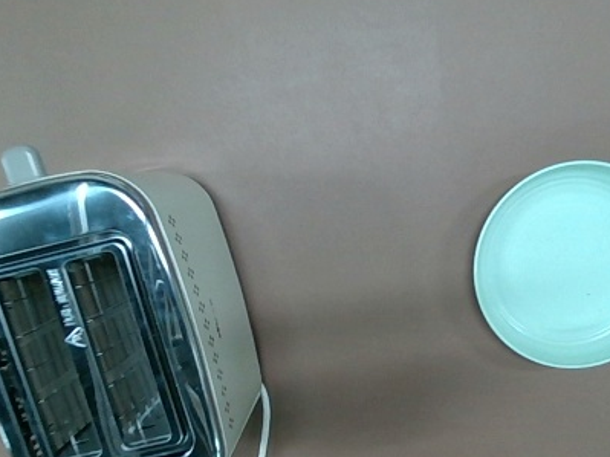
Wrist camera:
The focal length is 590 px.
The 3D distance between pixel (477, 294) and pixel (603, 450) comes to 22 centimeters.
The front-to-back separation from pixel (194, 337) back to pixel (407, 410) is 17 centimeters.
From the viewpoint of this photo, pixel (399, 370) is 58 centimeters away.
